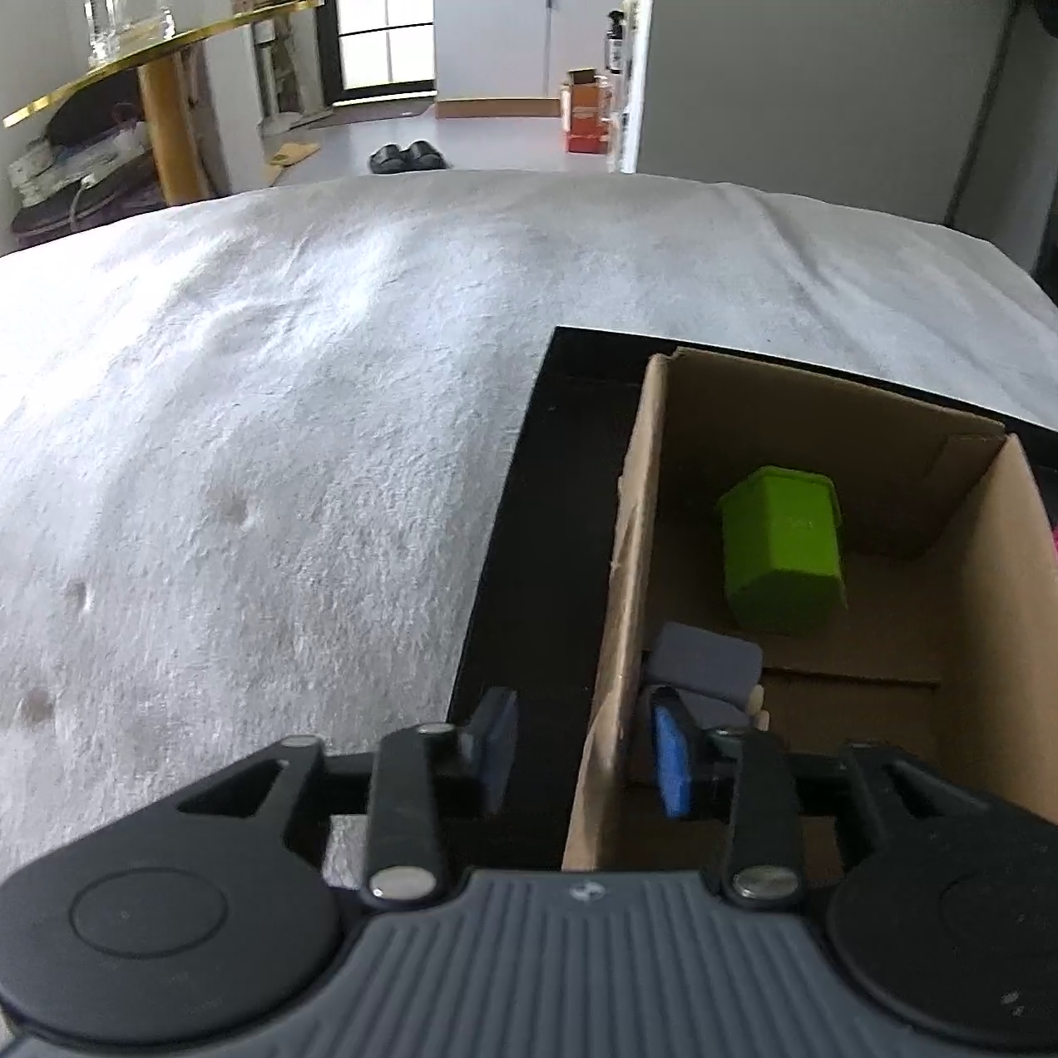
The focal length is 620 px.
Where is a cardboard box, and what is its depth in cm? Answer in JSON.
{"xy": [634, 582], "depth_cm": 15.1}
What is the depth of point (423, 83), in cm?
224.1
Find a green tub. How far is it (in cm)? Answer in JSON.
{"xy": [784, 557], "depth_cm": 20.9}
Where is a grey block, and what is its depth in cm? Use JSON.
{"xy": [704, 665], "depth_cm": 19.0}
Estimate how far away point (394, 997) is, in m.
0.042
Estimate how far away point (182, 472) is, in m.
0.286
